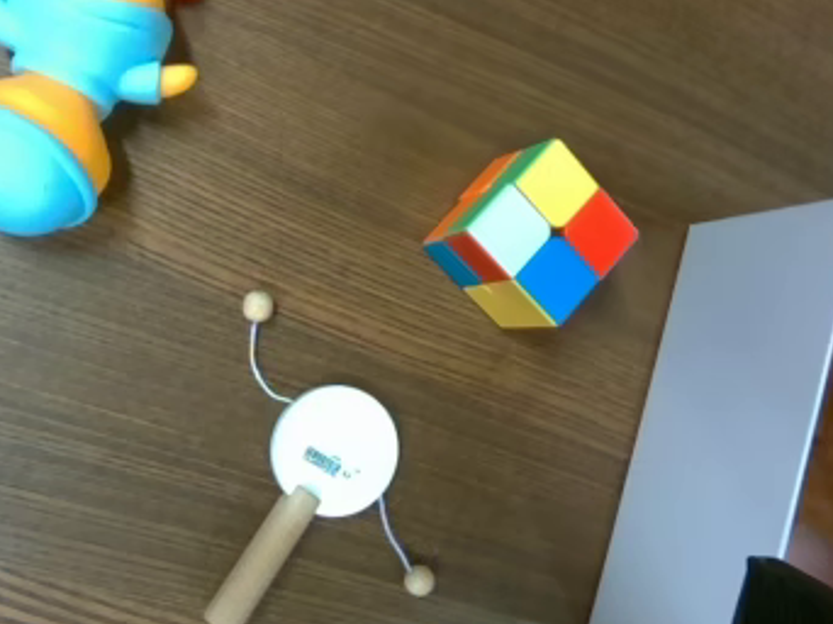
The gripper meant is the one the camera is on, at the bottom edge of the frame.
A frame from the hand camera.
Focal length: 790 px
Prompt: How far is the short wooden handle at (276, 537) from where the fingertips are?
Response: 20.5 centimeters.

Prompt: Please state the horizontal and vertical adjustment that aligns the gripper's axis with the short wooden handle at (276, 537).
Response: 3.1 centimeters to the left / 13.0 centimeters down.

